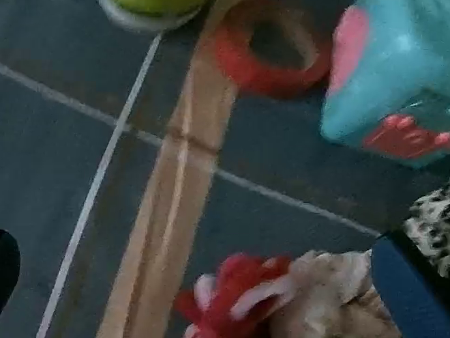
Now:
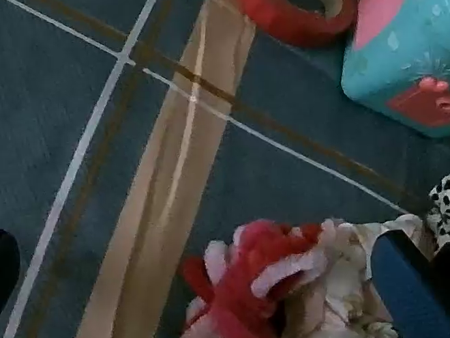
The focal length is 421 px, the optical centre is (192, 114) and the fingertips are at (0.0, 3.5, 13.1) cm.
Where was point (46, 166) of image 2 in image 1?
[59, 218]
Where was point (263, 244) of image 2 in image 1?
[240, 273]
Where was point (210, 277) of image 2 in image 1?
[198, 305]
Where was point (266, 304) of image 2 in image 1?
[246, 325]
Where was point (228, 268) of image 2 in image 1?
[213, 296]
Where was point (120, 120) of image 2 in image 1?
[119, 178]
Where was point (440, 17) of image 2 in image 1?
[390, 60]
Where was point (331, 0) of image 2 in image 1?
[306, 53]
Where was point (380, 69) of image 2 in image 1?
[350, 112]
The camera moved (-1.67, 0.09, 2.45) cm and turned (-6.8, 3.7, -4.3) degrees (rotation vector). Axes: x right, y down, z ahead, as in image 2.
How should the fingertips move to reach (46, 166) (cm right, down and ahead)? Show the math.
In image 1: (59, 218)
Lens distortion: too large to triangulate
Estimated depth ~ 13.2 cm
Right of the camera ~ -4.8 cm
Down from the camera ~ 1.7 cm
From the fingertips = (right, down, depth) - fingertips = (-4.8, 1.7, 13.2) - (0.0, 3.5, 13.1) = (-4.8, -1.8, 0.1) cm
If I closed now, would that point be between the fingertips? maybe
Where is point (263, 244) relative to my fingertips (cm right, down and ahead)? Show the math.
In image 1: (240, 273)
Lens distortion: noticeable, but triangulation still works here
Without the rotation = (240, 273) rotated by (6.8, -3.7, 4.3) degrees = (202, 220)
Shift in x = 202 - 263 = -61 px
Pixels from centre = 202 - 192 = 10 px
Depth = (focal length * move right - pixels from centre * move ahead) / shift = (421 * (-1.67) - 10 * 2.45) / (-61) = (-703.07 - 24.5) / (-61) = -727.57 / (-61) = 11.9 cm
Right of the camera ~ 2.1 cm
Down from the camera ~ 3.8 cm
From the fingertips = (right, down, depth) - fingertips = (2.1, 3.8, 11.9) - (0.0, 3.5, 13.1) = (2.1, 0.3, -1.2) cm
If I closed now, would that point be between the fingertips? maybe
